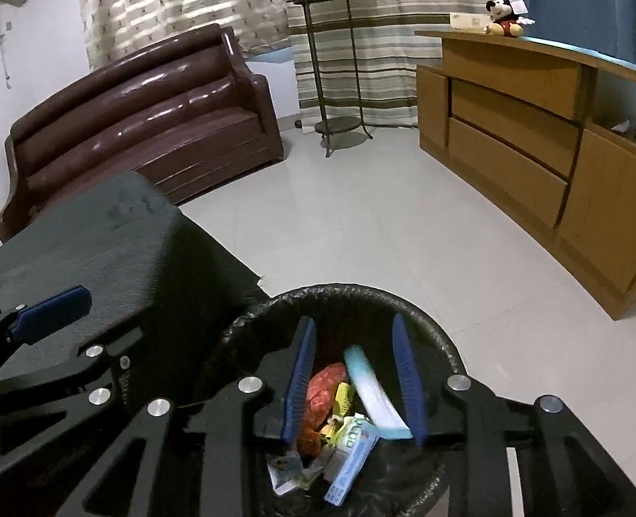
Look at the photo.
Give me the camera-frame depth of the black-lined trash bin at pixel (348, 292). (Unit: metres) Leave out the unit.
0.29

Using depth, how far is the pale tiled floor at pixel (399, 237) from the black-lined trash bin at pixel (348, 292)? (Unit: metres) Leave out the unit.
0.83

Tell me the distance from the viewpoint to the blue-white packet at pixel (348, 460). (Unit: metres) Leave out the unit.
0.24

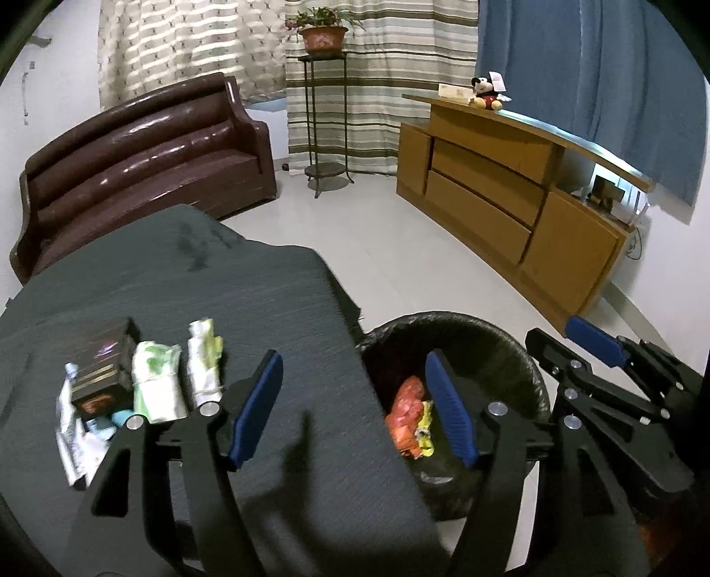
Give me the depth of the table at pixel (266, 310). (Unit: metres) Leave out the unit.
0.20

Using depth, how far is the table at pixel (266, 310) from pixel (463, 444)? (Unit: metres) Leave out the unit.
0.17

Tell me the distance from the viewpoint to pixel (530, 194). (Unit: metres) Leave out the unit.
0.81

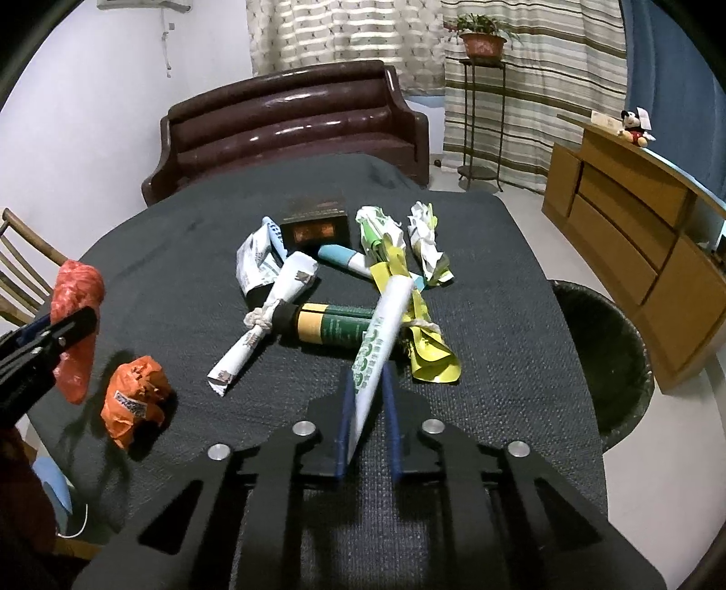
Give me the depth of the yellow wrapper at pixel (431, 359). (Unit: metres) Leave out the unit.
0.13

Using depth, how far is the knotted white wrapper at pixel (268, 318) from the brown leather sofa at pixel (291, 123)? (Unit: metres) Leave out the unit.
2.05

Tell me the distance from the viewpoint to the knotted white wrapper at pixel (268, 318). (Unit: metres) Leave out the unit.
0.16

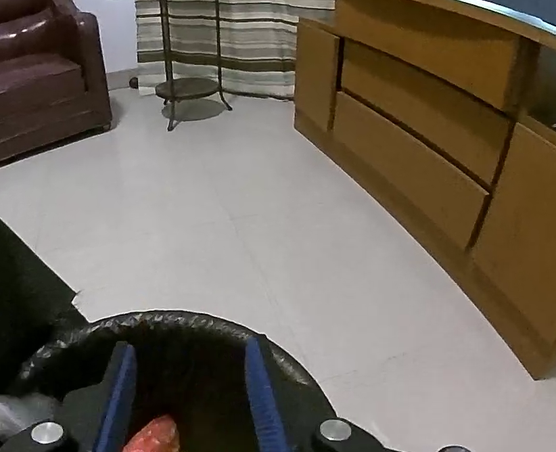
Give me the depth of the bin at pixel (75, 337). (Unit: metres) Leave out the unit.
0.26

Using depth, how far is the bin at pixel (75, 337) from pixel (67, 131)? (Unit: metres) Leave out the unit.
1.52

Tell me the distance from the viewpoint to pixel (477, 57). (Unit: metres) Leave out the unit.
0.76

